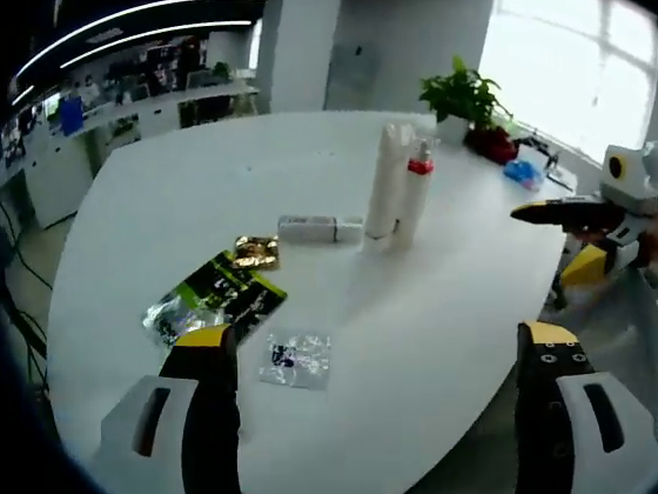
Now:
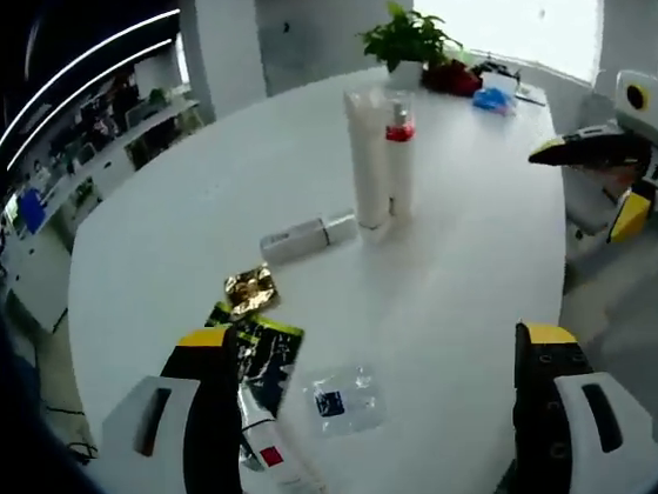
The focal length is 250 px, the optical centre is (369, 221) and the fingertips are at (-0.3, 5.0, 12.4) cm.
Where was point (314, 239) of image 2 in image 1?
[324, 232]
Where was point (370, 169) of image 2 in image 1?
[386, 191]
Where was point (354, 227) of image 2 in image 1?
[360, 234]
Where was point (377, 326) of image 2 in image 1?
[352, 314]
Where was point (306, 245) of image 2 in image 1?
[316, 234]
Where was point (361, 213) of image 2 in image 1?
[368, 224]
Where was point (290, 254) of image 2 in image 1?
[301, 237]
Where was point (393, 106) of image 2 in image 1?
[420, 144]
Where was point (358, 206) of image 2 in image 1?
[368, 218]
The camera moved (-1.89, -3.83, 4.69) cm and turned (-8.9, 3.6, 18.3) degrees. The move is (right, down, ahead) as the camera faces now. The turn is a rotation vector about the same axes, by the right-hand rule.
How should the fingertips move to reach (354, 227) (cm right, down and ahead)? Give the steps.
In image 1: (360, 234)
Lens distortion: small
Corrected for the turn = (360, 234) rotated by (8.9, -3.6, -18.3) degrees = (343, 200)
Parallax in y = 200 - 227 = -27 px
Pixels from centre = 200 - 221 = -21 px
Depth = (focal length * move down - pixels from centre * move ahead) / parallax = (250 * (-3.83) - (-21) * 4.69) / (-27) = (-957.5 - (-98.49)) / (-27) = -859.01 / (-27) = 31.8 cm
Right of the camera = (x - centre x) * depth / focal length = (354 - 369) * 31.8 / 250 = -1.9 cm
Down from the camera = (y - centre y) * depth / focal length = (227 - 221) * 31.8 / 250 = 0.8 cm
From the fingertips = (right, down, depth) - fingertips = (-1.9, 0.8, 31.8) - (-0.3, 5.0, 12.4) = (-1.6, -4.2, 19.4) cm
Between the fingers? no
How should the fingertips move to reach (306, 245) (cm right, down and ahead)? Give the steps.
In image 1: (316, 234)
Lens distortion: small
Corrected for the turn = (316, 234) rotated by (8.9, -3.6, -18.3) degrees = (300, 214)
Parallax in y = 214 - 245 = -31 px
Pixels from centre = 214 - 221 = -7 px
Depth = (focal length * move down - pixels from centre * move ahead) / parallax = (250 * (-3.83) - (-7) * 4.69) / (-31) = (-957.5 - (-32.83)) / (-31) = -924.67 / (-31) = 29.8 cm
Right of the camera: about -7.8 cm
Down from the camera: about 2.9 cm
From the fingertips = (right, down, depth) - fingertips = (-7.8, 2.9, 29.8) - (-0.3, 5.0, 12.4) = (-7.5, -2.1, 17.4) cm
Between the fingers? no
